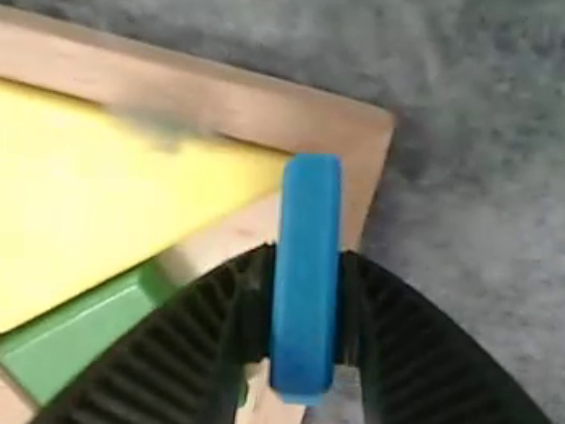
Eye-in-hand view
Prompt: What's the extra depth of pixel (410, 245) beyond pixel (416, 2)? Give it in meters. No need to be exact.
Response: about 0.02m

Prompt: Depth estimate for pixel (276, 10), please. Give it in meters. No need to be exact.
Response: about 0.13m

Prompt: From the camera, how far is pixel (426, 212)? Give it in meters. No need to be exact.
Response: about 0.14m

Prompt: how far is it pixel (276, 10) to pixel (426, 212)
Give it in meters. No need to be exact.
Response: about 0.05m

Prompt: Depth to pixel (369, 167), please. Give it in meters. No need to be exact.
Response: about 0.13m

Prompt: Depth reading at pixel (217, 115)? Give it in meters. No need to be exact.
Response: about 0.13m

Prompt: In this photo, does pixel (225, 204) lie less than 0.08m from the point the shot was taken from?
Response: nope

Prompt: Pixel (410, 245) and pixel (416, 2): distance? Give it in meters. No need to be exact.
Response: about 0.05m

